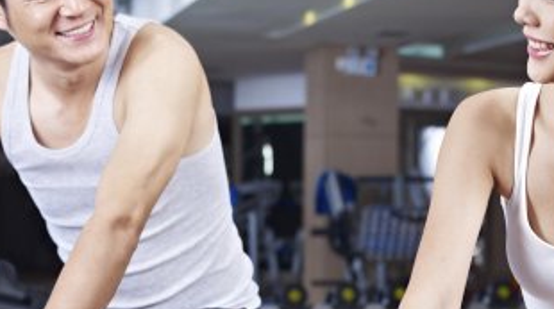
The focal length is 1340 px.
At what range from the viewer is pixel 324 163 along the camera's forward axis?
44.7 feet

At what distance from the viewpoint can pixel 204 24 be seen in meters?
12.3

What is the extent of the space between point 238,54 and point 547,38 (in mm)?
13997

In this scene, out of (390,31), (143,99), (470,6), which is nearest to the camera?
(143,99)

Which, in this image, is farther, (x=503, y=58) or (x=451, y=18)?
(x=503, y=58)

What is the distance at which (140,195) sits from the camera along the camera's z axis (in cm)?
164

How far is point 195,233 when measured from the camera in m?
1.90

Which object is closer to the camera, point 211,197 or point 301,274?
point 211,197

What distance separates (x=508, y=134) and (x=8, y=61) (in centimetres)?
81

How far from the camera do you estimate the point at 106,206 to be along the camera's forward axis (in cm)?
162

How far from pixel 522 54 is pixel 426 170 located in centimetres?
176

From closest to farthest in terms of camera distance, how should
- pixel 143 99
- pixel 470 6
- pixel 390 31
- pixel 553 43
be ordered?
pixel 553 43
pixel 143 99
pixel 470 6
pixel 390 31

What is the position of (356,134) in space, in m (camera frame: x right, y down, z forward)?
(0.82, -0.20, 13.77)

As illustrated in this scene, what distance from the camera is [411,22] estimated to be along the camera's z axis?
465 inches

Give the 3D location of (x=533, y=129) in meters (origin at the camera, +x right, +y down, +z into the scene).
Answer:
(0.31, -0.03, 1.59)

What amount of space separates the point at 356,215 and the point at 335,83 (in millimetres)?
1967

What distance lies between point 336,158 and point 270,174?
151 inches

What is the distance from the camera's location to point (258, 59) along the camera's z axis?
15.9 metres

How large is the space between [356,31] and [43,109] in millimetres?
10854

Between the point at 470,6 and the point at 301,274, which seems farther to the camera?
the point at 301,274

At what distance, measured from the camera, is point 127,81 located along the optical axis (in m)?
1.80

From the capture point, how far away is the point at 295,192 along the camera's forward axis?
17.2m

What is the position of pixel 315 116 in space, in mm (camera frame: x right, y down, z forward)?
(399, -389, 13891)
